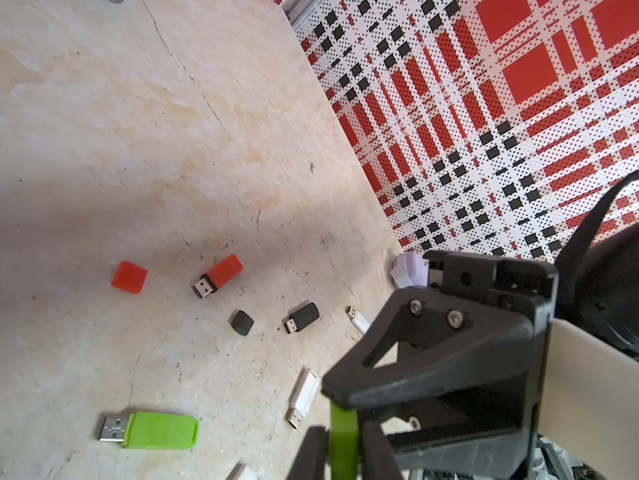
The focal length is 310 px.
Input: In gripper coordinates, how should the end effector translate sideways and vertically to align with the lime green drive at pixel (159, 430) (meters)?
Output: 0.116m to the left and 0.086m down
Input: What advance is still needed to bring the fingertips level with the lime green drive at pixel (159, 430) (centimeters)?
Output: about 6.7cm
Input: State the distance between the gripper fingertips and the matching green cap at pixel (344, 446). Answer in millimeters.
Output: about 5mm
